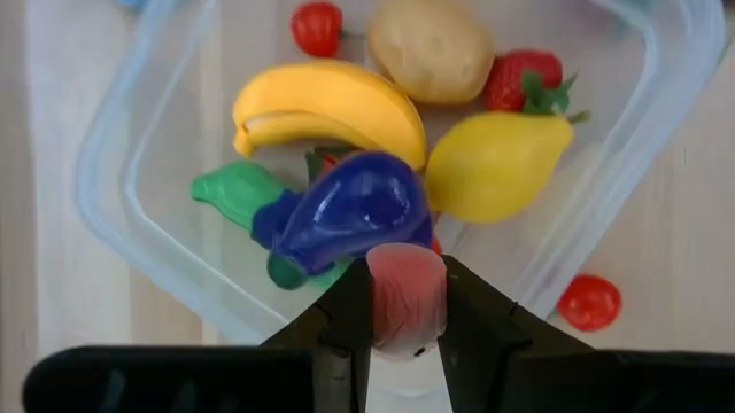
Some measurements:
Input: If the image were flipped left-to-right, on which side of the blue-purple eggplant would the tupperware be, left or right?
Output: Right.
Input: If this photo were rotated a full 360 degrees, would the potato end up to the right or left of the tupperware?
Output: Right.
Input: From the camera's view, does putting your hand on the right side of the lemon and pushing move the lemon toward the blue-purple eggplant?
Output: Yes.
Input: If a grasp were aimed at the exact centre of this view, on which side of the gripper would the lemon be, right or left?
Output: Right.
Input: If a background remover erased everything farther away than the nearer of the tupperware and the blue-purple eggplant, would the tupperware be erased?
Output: Yes.
